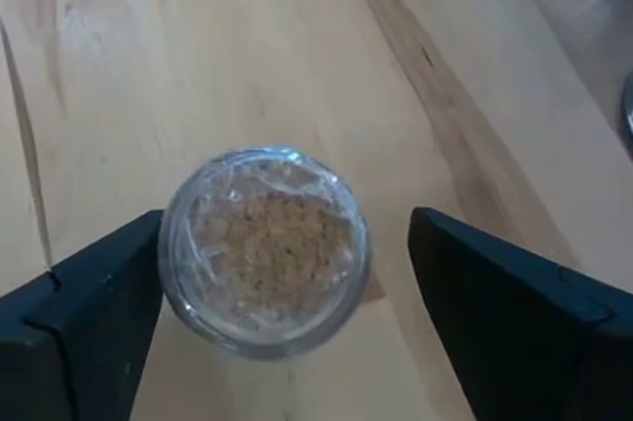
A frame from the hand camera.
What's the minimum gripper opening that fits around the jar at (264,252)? 3.8 cm
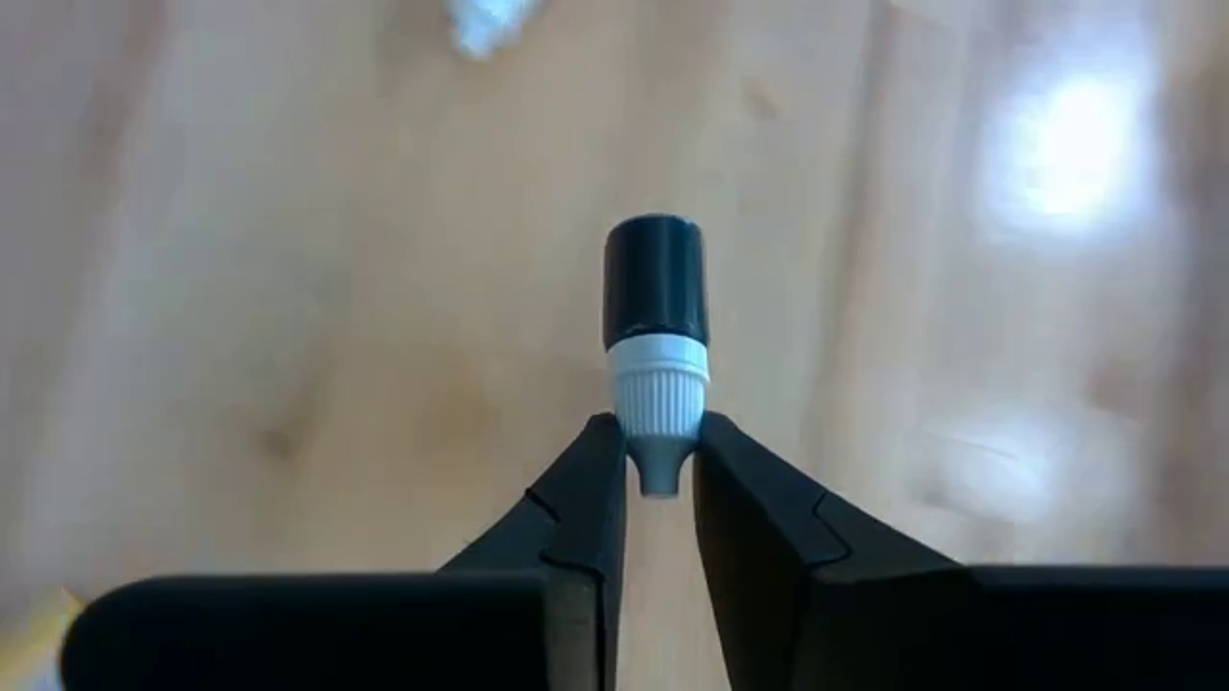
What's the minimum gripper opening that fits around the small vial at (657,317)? 1.6 cm
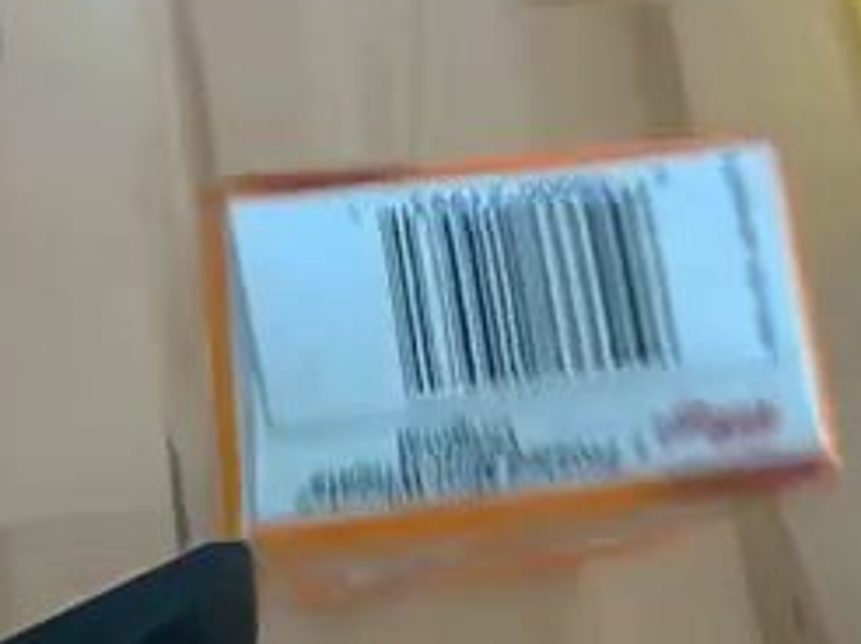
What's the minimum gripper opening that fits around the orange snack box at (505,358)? 4.2 cm
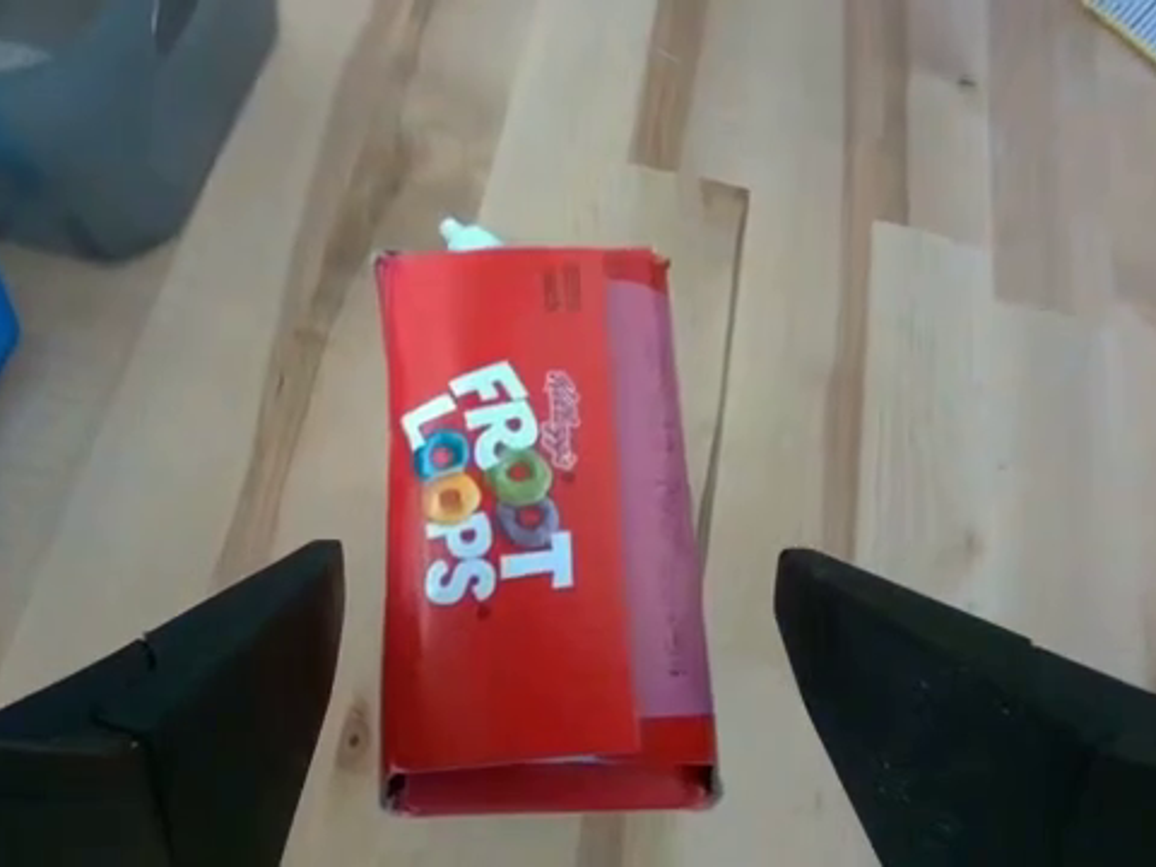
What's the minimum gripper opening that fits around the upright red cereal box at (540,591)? 3.7 cm
